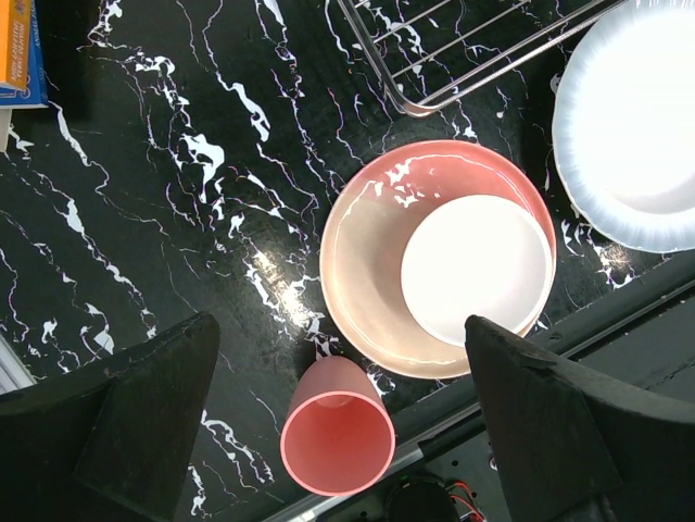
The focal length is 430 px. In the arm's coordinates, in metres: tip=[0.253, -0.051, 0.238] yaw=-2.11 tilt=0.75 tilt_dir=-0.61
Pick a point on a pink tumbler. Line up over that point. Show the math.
Pink tumbler: at (336, 435)
Spot straight below the gripper: (330, 257)
Error right in the picture ≈ 0.005 m
Error up in the picture ≈ -0.138 m
Picture right, in the arm's axes = (cos(yaw), sin(yaw)) = (cos(-2.11), sin(-2.11)) = (-0.513, -0.858)
Picture up, in the arm's axes = (-sin(yaw), cos(yaw)) = (0.858, -0.513)
Move = error right * picture right + error up * picture up = 0.005 * (-0.513, -0.858) + (-0.138) * (0.858, -0.513) = (-0.121, 0.067) m
New position = tip + move = (0.253, -0.051) + (-0.121, 0.067) = (0.132, 0.016) m
Distance to move = sqrt((-0.121)^2 + 0.067^2) = 0.138 m
Lined up to begin with (within 0.02 m)? 0.138 >= 0.02, so no
